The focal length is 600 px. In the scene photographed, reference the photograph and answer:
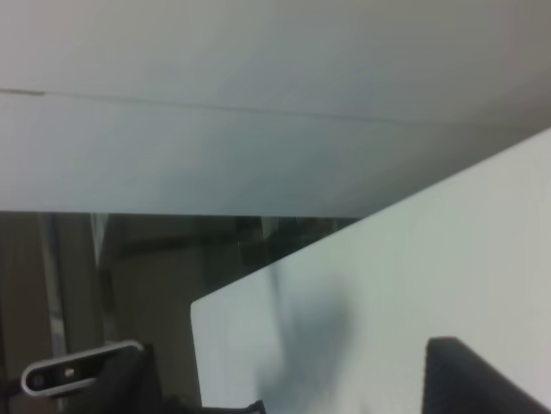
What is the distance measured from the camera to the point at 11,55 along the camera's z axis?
1.193ft

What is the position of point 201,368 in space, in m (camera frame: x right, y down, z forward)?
(-0.111, 0.244, 0.901)

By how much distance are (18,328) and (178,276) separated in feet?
1.582

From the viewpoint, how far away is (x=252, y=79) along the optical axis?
0.410 metres

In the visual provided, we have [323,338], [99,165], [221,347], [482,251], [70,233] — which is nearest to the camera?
[482,251]

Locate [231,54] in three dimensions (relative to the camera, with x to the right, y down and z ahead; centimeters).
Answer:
(-2.7, -9.4, 37.5)

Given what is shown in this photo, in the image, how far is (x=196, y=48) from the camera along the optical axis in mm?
366

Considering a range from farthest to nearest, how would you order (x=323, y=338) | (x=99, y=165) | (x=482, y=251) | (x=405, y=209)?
(x=99, y=165) > (x=323, y=338) > (x=405, y=209) > (x=482, y=251)

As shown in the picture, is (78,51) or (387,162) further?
(387,162)

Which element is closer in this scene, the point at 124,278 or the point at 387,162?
the point at 387,162

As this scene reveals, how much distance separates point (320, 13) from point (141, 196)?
394 millimetres

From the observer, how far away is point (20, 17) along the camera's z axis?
0.326 metres

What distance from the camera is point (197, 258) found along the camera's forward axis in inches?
74.92

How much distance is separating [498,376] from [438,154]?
0.508 metres

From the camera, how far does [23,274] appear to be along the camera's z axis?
1.730 m

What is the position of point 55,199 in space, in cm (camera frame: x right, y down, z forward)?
(-24.6, -0.9, 67.0)

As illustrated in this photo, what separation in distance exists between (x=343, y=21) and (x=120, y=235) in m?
1.570

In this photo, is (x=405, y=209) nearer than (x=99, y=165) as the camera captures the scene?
Yes

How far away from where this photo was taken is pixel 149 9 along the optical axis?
325mm

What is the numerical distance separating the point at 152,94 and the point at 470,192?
0.783 ft

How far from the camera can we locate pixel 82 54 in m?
0.367

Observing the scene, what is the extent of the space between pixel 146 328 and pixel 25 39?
1.592 metres

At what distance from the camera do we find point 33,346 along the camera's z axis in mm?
1738
